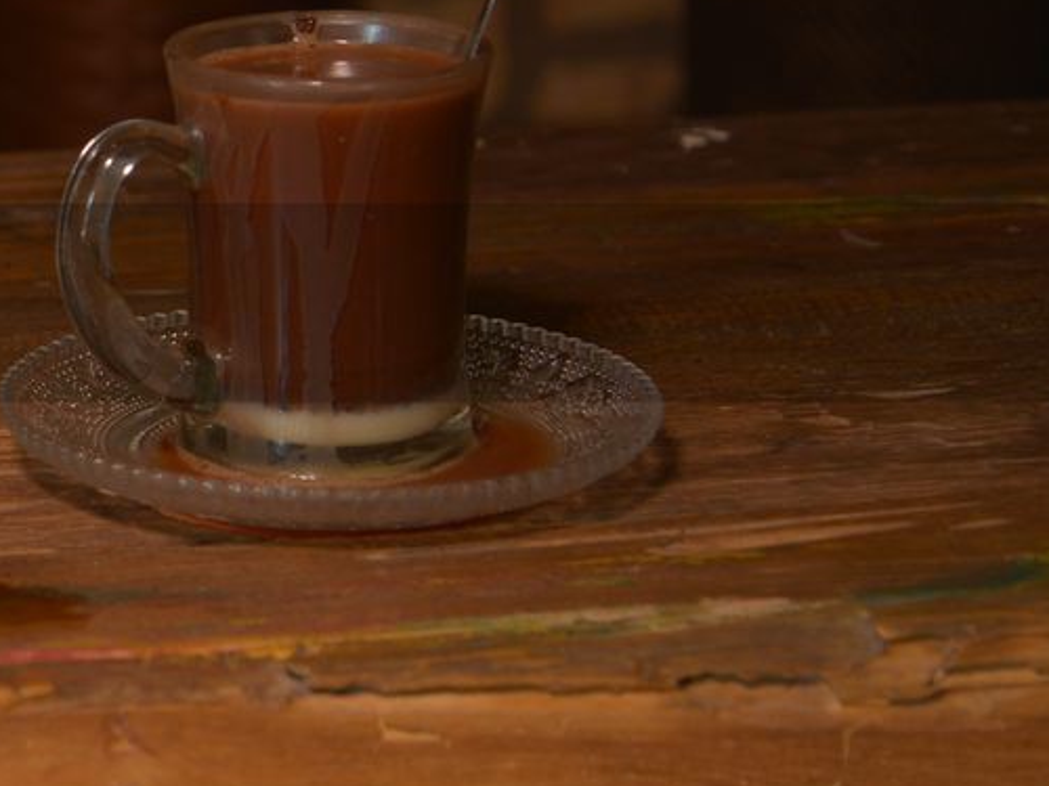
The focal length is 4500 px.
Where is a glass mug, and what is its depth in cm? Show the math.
Pixel: (298, 246)
Endpoints: (288, 476), (311, 19)
Apparent span = sqrt((311 - 288)**2 + (476 - 19)**2) = 458 px
True span ~ 9.4 cm
Distance = focal length * true span / apparent span = 4500 * 9.4 / 458 = 92.4 cm
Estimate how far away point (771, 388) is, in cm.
99.0
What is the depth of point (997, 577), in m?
0.885
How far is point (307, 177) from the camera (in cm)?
92.0
